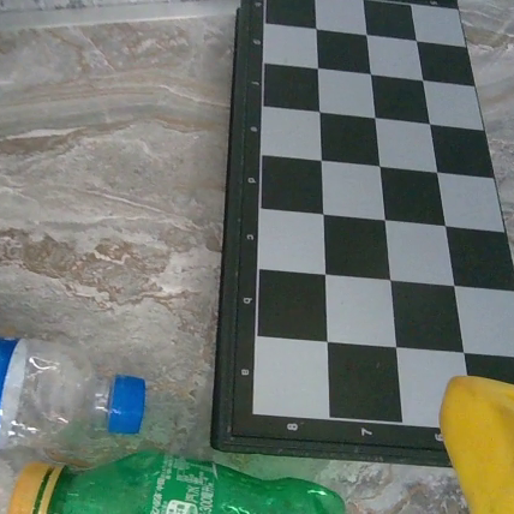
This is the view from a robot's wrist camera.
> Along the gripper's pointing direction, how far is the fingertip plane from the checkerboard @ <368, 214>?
20.1 centimetres.
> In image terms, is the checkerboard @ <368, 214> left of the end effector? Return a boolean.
False
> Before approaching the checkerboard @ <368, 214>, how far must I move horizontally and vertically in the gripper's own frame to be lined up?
Right 10.1 centimetres, down 4.7 centimetres.
